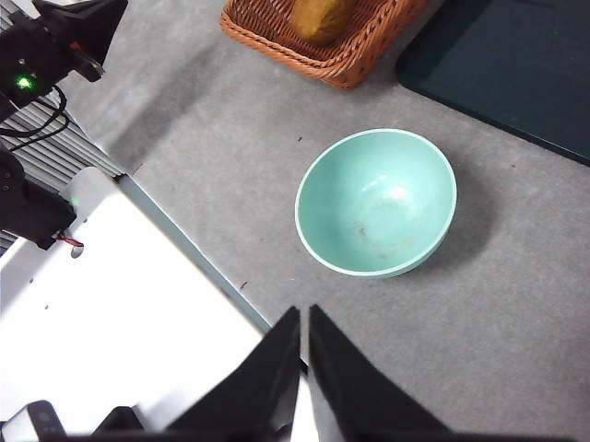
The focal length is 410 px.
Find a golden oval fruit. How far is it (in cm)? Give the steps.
Position in the image: (323, 18)
Opposite edges: (289, 23), (348, 23)
Size in the image = 348 - 289 = 59 px
Physical size ~ 6.1 cm
Depth = focal length * physical size / size in the image = 410 * 6.1 / 59 = 42.4 cm
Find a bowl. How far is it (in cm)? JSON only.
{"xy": [377, 203], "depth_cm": 36.4}
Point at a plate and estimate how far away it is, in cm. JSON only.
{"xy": [516, 64], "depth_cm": 36.0}
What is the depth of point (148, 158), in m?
0.502
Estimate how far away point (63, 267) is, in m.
0.480
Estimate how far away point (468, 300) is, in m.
0.305
